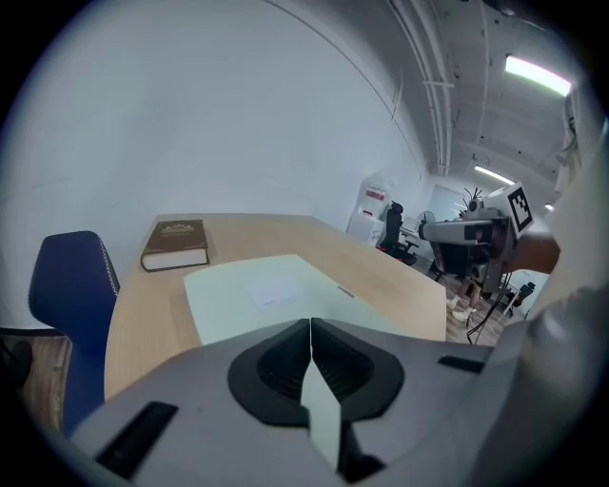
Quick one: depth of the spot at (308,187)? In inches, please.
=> 41.0in
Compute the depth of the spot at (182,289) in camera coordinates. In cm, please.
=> 22.9cm
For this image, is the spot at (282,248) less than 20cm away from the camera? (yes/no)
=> No
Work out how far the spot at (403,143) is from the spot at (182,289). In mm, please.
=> 2817mm
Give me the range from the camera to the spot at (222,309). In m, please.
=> 0.204m
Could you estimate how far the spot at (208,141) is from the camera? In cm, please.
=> 51.9cm
